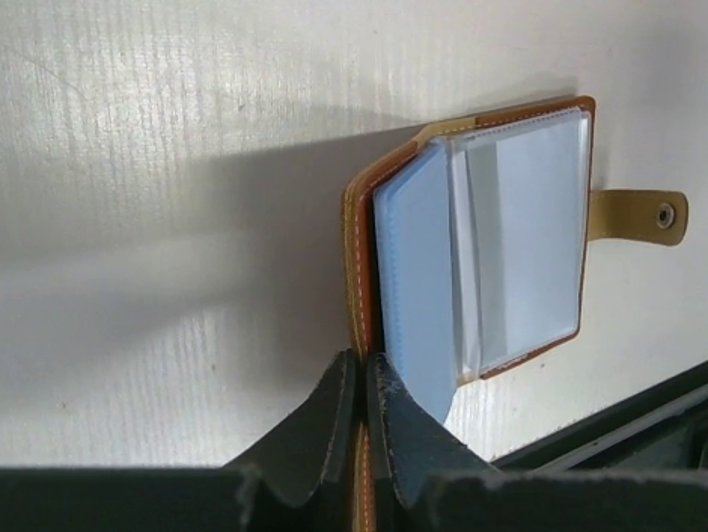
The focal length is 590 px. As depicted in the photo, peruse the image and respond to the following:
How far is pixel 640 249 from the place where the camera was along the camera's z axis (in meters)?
0.28

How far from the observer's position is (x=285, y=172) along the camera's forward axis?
16.9 cm

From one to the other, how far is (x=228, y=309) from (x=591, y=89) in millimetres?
164

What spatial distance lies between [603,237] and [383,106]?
0.12m

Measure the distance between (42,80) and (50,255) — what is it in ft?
0.13

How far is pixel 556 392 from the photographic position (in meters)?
0.27

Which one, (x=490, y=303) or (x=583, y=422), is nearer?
(x=490, y=303)

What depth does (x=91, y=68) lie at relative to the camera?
0.14 metres

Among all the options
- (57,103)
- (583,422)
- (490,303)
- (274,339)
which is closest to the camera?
(57,103)

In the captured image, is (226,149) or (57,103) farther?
(226,149)

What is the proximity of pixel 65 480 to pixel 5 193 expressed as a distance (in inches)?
4.75

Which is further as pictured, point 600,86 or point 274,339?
point 600,86

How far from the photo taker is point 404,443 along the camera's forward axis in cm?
8.5

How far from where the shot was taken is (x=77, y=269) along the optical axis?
0.477 ft

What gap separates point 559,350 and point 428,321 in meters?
0.13

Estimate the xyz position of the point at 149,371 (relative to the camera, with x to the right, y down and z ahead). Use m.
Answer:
(-0.056, 0.029, 0.162)

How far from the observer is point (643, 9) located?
0.775 feet

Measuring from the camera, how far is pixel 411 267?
0.15 m

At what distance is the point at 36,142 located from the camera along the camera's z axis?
13.4 centimetres

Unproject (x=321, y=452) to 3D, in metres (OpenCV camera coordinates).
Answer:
(-0.005, 0.026, 0.082)

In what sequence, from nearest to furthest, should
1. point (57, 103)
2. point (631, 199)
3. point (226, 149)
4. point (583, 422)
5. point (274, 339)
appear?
point (57, 103), point (226, 149), point (274, 339), point (631, 199), point (583, 422)

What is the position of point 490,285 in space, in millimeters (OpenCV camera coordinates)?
(49, 7, 212)

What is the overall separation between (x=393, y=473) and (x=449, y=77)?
150 mm
